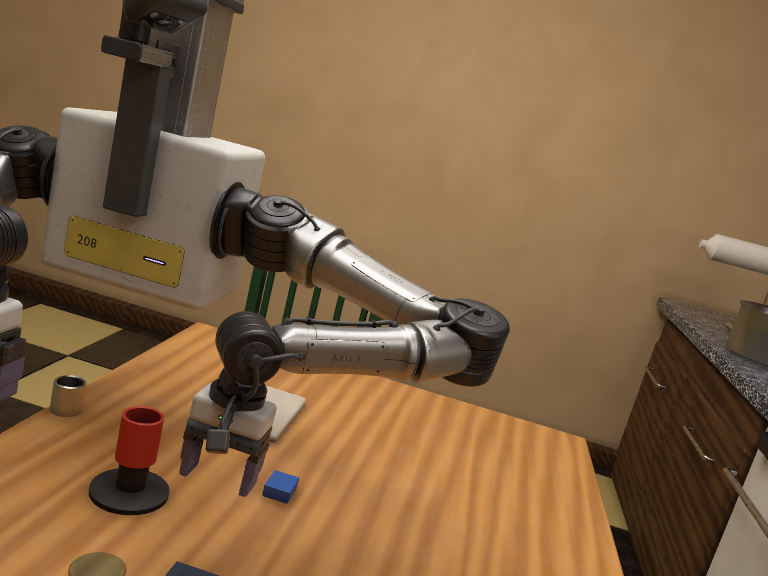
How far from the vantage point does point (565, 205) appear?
11.289ft

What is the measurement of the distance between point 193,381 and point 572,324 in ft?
8.077

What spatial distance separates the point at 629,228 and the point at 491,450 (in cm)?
220.4

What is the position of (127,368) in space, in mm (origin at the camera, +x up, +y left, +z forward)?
(-170, 542, 1478)

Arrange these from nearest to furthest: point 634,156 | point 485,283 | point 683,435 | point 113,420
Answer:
point 113,420
point 683,435
point 634,156
point 485,283

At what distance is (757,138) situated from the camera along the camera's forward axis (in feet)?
10.630

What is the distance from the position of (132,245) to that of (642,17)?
2.867m

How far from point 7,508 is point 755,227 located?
3327 millimetres

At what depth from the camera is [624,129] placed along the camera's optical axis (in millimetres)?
3328

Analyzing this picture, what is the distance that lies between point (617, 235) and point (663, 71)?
2.573 feet

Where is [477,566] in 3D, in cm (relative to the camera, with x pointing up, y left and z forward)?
(-43.9, -14.7, 110.4)

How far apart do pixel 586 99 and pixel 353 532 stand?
2.758 meters

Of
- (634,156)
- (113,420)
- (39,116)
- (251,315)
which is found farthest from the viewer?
(39,116)

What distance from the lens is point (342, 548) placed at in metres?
1.061

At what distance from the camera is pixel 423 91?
344.9 centimetres

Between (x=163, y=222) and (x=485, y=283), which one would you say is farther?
(x=485, y=283)

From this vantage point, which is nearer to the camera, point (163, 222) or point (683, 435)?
point (163, 222)

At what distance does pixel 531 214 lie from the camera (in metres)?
3.476

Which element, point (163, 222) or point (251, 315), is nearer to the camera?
point (251, 315)

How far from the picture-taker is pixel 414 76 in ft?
11.293

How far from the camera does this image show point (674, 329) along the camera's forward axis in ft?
10.290

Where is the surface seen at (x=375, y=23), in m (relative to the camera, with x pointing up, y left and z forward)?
(1.294, 0.042, 3.424)

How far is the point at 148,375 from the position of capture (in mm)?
1471
